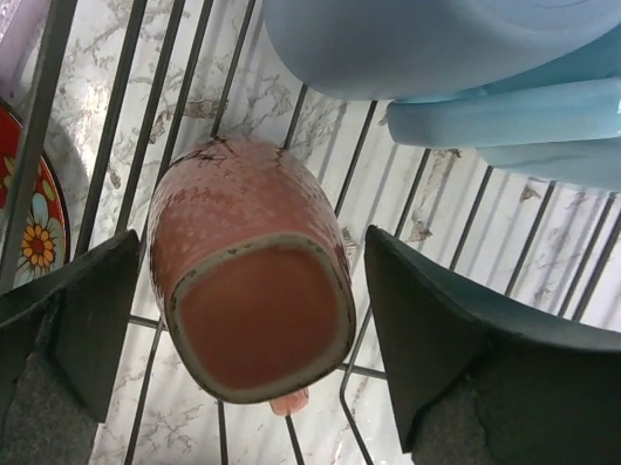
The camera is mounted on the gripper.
Operator: Which way — left or right — should the gripper slide to line up with the rack seen at 580,280?
Robot: Right.
Operator: The rack seen at 580,280 is fixed in place; which horizontal direction should the tall salmon-pink ceramic tumbler be shifted to reach it?
Robot: Right.
Operator: Depth relative to the camera, the tall salmon-pink ceramic tumbler vs the rack seen at 580,280: closer or farther?
Robot: Closer.
